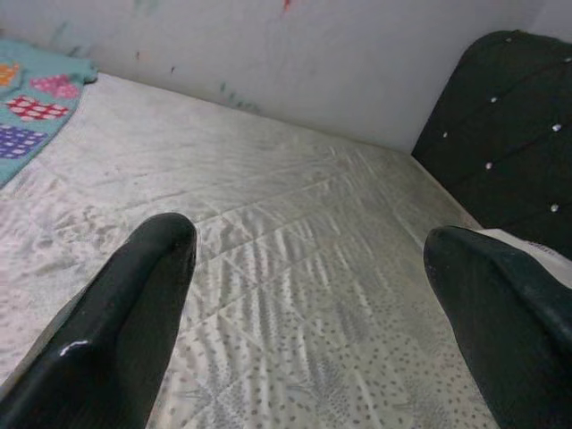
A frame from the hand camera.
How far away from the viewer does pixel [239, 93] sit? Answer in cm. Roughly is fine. around 137 cm
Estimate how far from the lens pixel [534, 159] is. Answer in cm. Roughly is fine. around 105 cm
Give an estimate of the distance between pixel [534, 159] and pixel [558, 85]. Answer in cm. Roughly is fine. around 22 cm
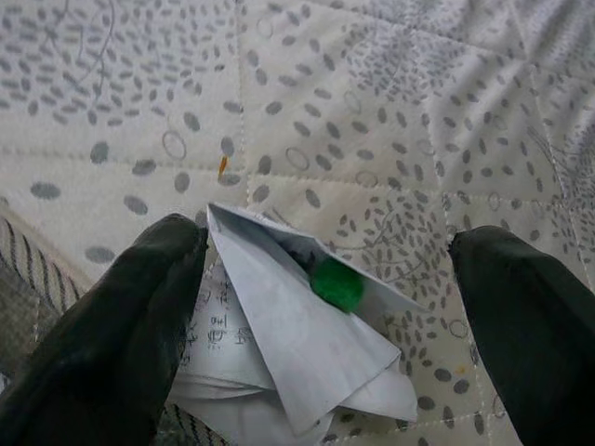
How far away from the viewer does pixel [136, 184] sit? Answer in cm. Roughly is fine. around 13 cm
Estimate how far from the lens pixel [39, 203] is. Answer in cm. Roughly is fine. around 12 cm
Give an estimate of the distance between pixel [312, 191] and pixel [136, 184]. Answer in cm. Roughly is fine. around 7 cm
